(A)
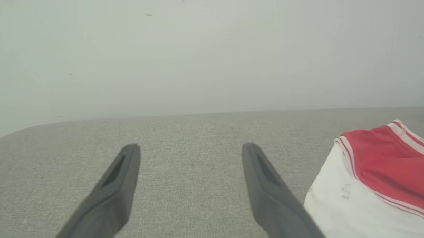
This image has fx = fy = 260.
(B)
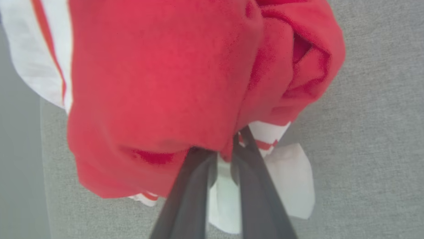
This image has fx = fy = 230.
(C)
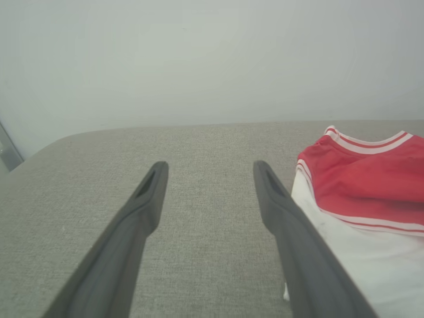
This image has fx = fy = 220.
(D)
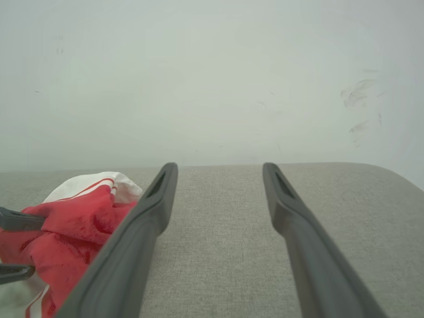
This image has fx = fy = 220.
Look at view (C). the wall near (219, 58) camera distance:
510 millimeters.
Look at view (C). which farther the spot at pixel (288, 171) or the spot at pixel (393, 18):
The spot at pixel (393, 18).
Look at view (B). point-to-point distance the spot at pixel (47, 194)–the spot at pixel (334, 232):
280 millimeters.
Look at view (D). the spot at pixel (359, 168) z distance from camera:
425 millimeters.
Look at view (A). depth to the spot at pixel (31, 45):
577 millimeters.
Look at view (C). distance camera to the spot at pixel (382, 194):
196 millimeters.
